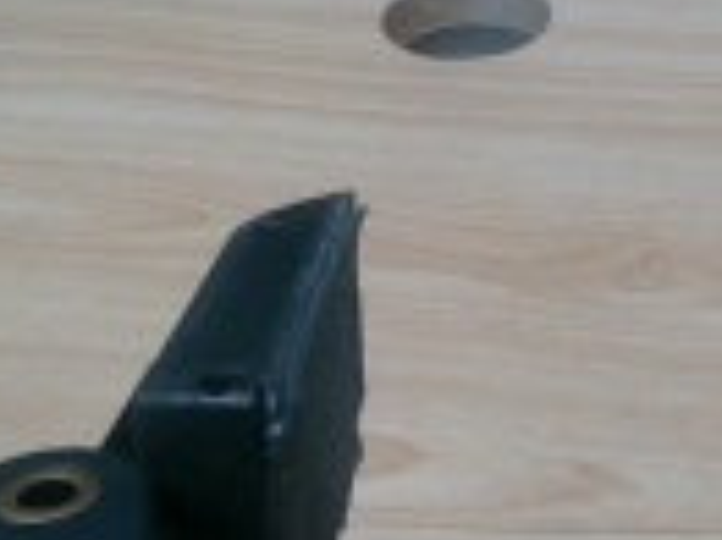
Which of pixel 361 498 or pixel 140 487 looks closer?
pixel 140 487

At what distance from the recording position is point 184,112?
0.33 metres

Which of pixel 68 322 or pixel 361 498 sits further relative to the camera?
pixel 68 322

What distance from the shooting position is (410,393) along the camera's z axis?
238mm

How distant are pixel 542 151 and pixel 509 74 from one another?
37 mm

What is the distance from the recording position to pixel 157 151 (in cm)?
31.5

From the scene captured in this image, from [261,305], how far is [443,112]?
234 mm

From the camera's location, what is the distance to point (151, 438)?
75 millimetres

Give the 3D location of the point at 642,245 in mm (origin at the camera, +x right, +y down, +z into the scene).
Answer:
(63, -6, 264)

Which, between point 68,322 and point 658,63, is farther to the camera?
point 658,63

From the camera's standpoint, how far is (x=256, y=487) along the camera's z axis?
0.07 meters

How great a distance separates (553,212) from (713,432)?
0.242 feet

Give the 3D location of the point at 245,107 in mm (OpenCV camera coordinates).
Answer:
(-30, -44, 326)

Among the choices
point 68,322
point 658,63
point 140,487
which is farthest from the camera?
point 658,63

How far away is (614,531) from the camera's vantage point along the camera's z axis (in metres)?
0.21

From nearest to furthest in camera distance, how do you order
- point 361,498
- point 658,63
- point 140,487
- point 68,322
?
point 140,487 → point 361,498 → point 68,322 → point 658,63

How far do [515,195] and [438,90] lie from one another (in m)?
0.05

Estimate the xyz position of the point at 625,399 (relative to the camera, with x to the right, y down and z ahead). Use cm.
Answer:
(5.2, 2.5, 23.0)

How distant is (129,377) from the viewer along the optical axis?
25.1cm

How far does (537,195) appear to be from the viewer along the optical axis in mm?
282

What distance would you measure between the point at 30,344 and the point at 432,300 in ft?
0.28

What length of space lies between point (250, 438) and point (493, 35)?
0.990ft

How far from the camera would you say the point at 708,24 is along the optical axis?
33.4cm
